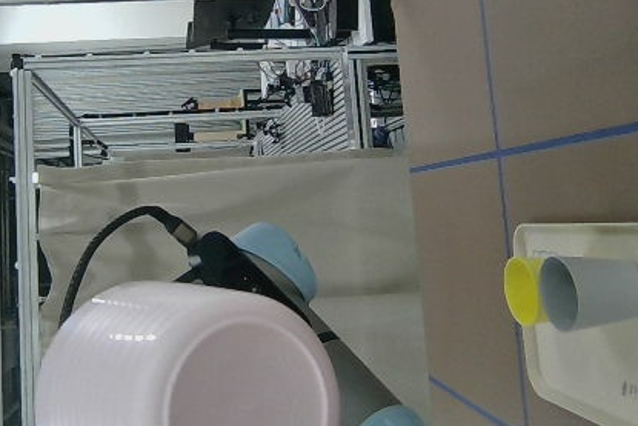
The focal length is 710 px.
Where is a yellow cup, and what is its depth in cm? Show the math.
Location: (523, 294)
Endpoints: (523, 257), (526, 324)
Span in pixels = √((526 − 523)² + (324 − 257)²) = 67 px
True span ≈ 7.5 cm
Depth = focal length × true span / span in pixels = 710 × 7.5 / 67 = 79.5 cm
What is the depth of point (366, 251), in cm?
195.9
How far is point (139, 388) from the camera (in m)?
0.224
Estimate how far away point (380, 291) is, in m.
1.951
